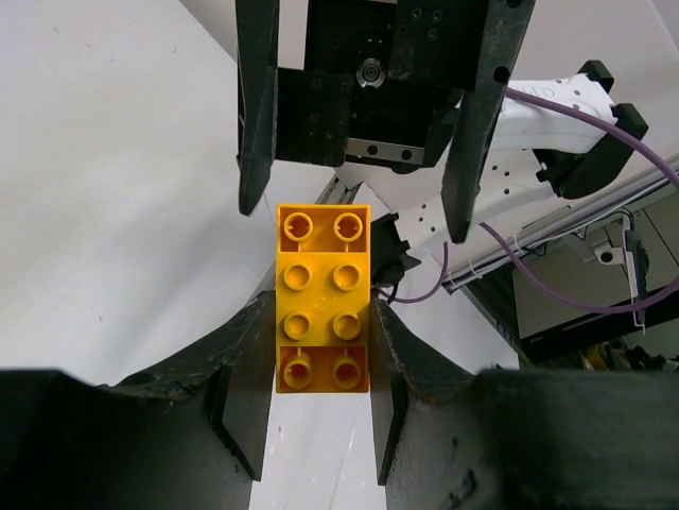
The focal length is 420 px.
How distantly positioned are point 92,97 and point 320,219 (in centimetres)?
50.7

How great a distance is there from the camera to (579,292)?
3.307 metres

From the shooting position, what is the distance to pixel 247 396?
0.096 metres

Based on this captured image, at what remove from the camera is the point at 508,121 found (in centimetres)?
37.7

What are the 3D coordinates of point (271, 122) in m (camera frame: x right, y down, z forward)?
(-0.032, -0.064, 0.197)

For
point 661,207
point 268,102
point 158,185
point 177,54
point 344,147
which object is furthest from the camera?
point 661,207

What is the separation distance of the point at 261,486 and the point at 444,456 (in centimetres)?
43.7

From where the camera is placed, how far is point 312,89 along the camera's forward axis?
0.222 metres

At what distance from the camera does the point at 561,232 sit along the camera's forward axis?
31.12 inches

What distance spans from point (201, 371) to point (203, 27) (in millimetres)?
839

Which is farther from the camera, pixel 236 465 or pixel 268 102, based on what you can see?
pixel 268 102

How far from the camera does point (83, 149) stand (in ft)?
1.524

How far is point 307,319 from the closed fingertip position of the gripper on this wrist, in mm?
17

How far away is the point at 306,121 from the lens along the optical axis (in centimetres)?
23.1

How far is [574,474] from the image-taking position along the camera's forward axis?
0.094 ft

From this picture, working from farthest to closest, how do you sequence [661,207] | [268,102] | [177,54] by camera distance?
[661,207] > [177,54] > [268,102]

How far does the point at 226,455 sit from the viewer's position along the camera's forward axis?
0.263 feet

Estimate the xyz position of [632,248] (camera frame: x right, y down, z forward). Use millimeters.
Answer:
(497, -18, 699)

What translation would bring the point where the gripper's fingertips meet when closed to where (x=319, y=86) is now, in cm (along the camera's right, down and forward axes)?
(-0.4, -10.8, 7.2)

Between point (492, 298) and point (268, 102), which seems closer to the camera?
point (268, 102)

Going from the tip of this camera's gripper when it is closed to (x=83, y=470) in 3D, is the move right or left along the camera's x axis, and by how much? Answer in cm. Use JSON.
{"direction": "left", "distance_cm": 2.0}

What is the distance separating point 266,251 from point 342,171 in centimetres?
36.2

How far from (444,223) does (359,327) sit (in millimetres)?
434

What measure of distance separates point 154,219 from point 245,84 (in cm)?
35.2

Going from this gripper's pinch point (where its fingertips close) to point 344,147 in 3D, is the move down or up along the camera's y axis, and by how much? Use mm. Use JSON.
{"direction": "up", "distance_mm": 80}

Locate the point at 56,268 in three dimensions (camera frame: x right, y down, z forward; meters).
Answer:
(-0.265, 0.009, 0.387)

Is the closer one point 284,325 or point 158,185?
point 284,325
